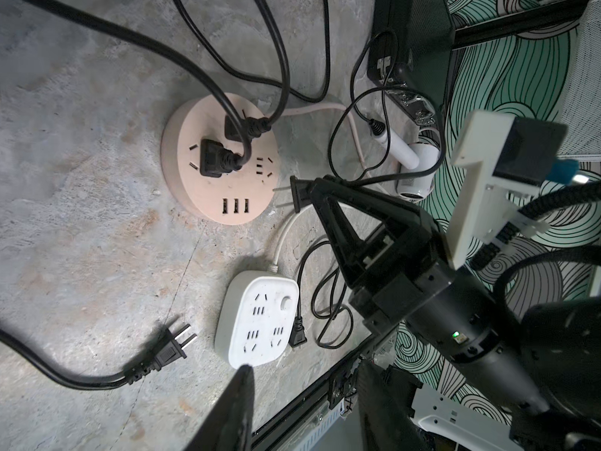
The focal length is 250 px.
* **the black plug at x=166, y=351 horizontal offset from tool tip:** left by 12.2 cm
* **the black plug at x=166, y=351 distance along gripper axis:** 9.0 cm
